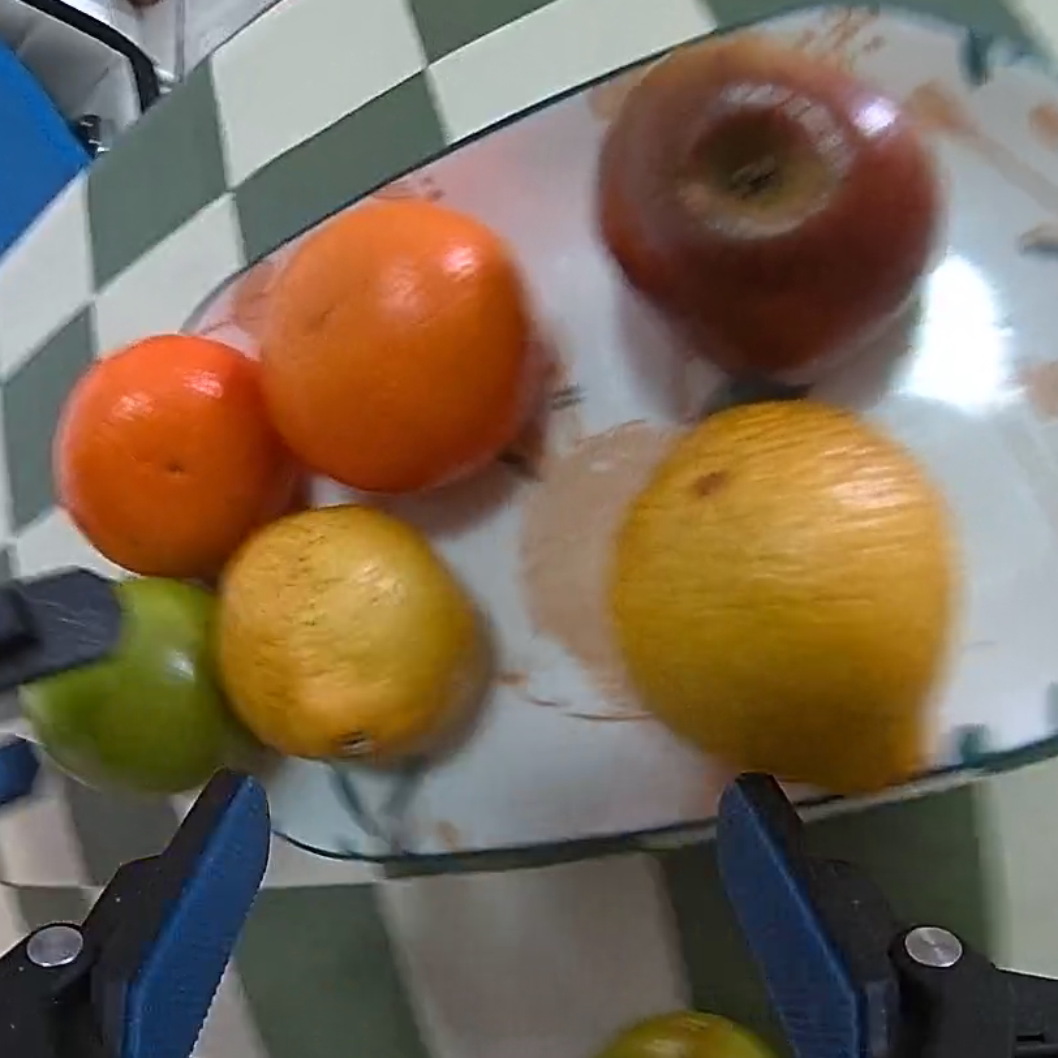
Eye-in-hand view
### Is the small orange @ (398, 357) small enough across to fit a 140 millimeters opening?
yep

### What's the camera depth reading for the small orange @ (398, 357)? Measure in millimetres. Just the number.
150

